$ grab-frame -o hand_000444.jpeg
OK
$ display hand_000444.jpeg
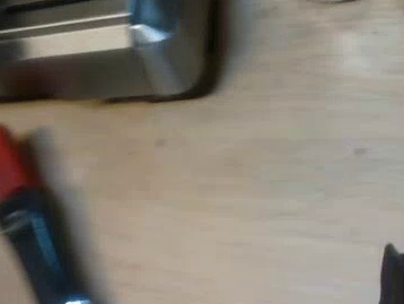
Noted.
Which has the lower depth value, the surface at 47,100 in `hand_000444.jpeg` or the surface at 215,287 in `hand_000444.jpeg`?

The surface at 215,287 in `hand_000444.jpeg`.

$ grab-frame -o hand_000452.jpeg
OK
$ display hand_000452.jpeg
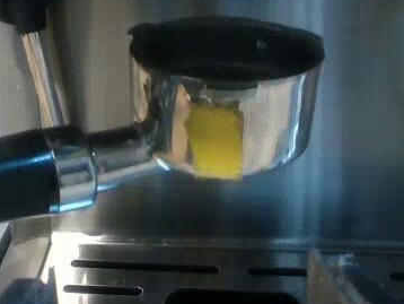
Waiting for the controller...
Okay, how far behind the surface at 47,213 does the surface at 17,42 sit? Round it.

About 6 centimetres.

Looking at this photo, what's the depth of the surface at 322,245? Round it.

About 32 centimetres.

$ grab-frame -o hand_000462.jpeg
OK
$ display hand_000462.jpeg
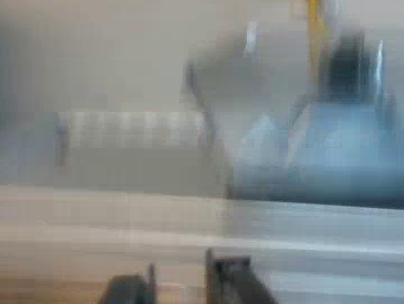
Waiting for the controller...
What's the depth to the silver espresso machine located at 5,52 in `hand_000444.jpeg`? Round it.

About 37 centimetres.

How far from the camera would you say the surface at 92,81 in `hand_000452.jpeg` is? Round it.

About 28 centimetres.

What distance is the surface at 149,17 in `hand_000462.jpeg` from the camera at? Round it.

About 56 centimetres.

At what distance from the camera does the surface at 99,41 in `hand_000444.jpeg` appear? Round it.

About 34 centimetres.

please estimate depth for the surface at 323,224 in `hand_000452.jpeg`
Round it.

About 31 centimetres.

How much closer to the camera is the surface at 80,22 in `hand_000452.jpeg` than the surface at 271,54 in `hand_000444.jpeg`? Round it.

10 centimetres.

